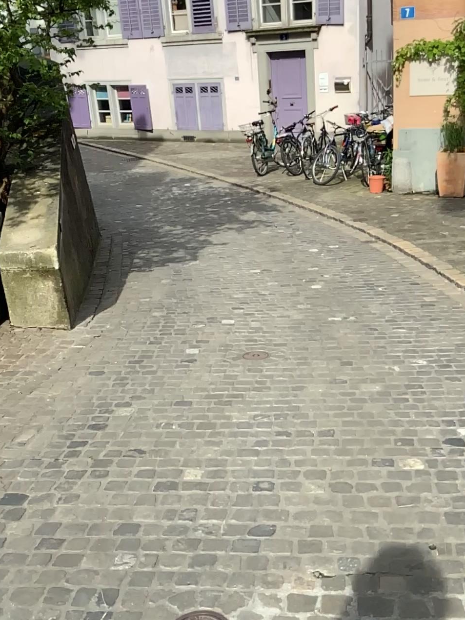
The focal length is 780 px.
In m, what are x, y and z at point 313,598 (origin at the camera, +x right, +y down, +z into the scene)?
(0.25, 0.89, 2.40)

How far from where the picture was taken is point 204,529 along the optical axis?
2.84 meters

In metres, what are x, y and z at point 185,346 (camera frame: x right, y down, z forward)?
(-0.30, 0.23, 4.95)

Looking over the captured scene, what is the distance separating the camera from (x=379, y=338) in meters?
4.88

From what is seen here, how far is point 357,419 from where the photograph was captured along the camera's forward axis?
12.1 feet

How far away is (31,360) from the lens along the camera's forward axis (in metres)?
4.79

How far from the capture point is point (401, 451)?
3.32 meters

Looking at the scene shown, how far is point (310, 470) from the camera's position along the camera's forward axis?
3226mm

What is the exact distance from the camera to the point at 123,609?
2.42 meters

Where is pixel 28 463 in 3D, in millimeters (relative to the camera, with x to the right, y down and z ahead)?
(-904, 679, 3445)

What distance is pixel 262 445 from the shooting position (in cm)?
350

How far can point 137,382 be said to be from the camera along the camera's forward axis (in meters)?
4.37
